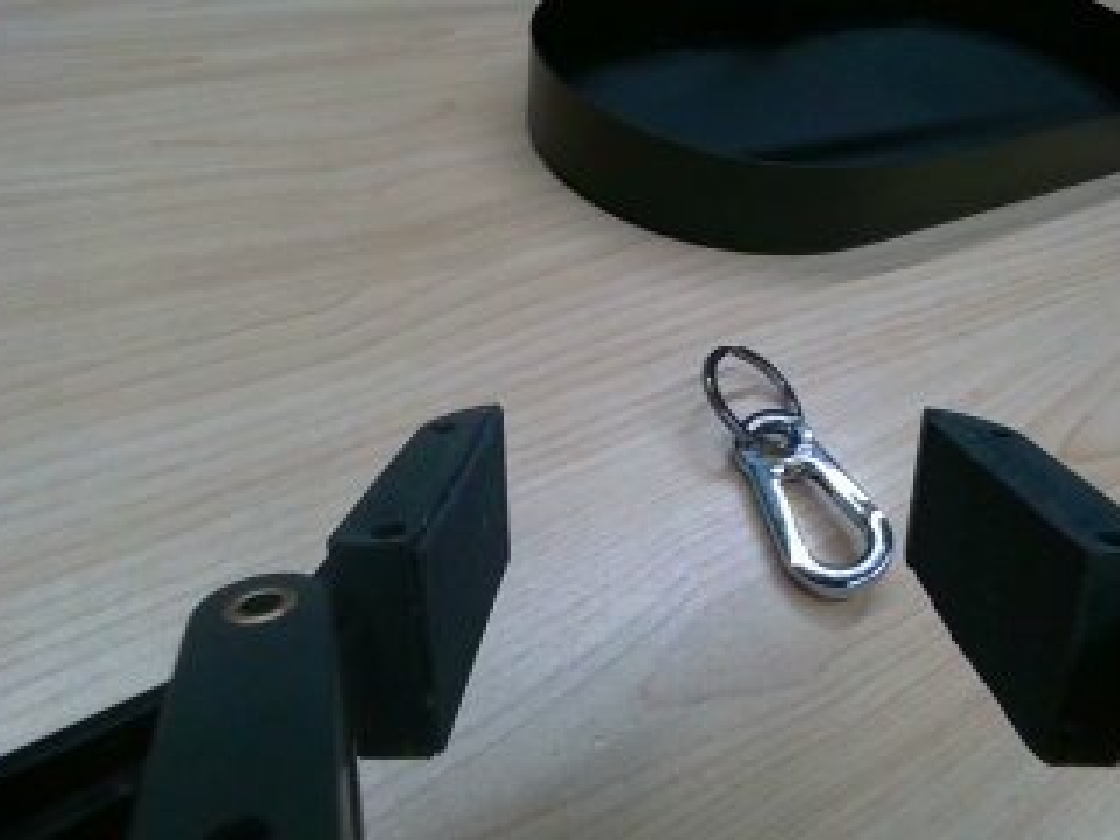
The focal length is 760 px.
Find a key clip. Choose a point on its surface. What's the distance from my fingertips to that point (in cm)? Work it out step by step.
Where the fingertips would meet: pixel (702, 471), depth ≈ 11.4 cm
Key clip: pixel (782, 456), depth ≈ 17.4 cm
Forward = object depth - fingertip depth = 17.4 - 11.4 = 6.0 cm
Right of the fingertips ≈ 2.3 cm
Down from the fingertips ≈ 0.1 cm
Distance = sqrt(forward^2 + right^2 + down^2) = sqrt(6.0^2 + 2.3^2 + 0.1^2) = 6.4 cm
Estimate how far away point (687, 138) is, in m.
0.278
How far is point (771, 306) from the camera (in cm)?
22.1
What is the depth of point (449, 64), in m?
0.299
